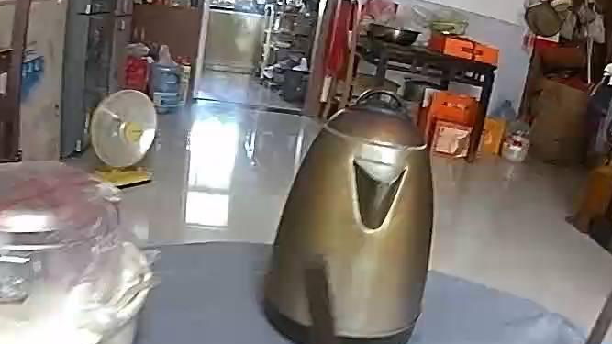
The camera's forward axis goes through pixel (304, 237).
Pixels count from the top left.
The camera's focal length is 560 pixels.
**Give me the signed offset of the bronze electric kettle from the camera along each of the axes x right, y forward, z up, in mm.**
[38, 457, 17]

